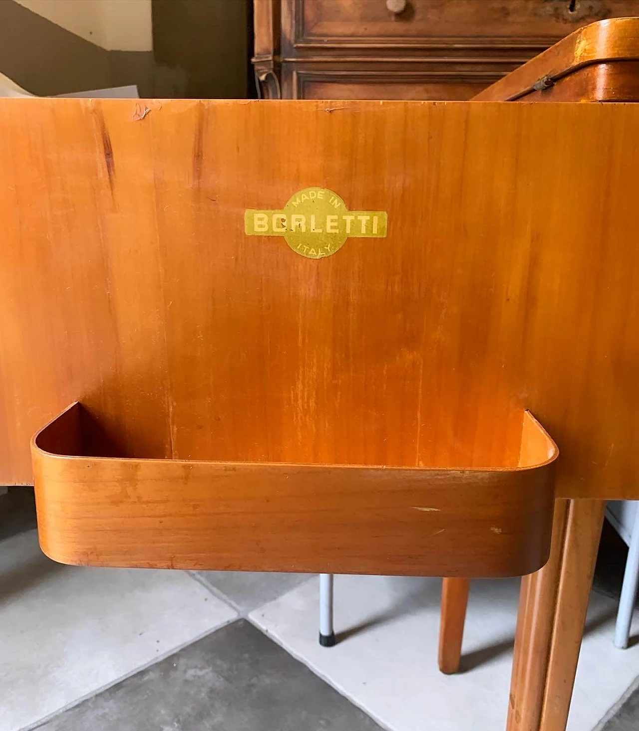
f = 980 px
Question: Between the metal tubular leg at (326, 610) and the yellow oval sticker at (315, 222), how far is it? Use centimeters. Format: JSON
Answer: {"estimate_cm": 63.4}

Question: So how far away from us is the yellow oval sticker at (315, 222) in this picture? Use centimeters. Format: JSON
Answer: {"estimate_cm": 77.4}

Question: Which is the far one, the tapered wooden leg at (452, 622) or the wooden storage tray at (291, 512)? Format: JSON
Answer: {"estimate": "tapered wooden leg"}

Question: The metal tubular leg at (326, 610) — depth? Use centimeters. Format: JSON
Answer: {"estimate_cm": 124.4}

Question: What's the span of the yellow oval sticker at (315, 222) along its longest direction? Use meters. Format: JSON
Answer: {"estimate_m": 0.114}

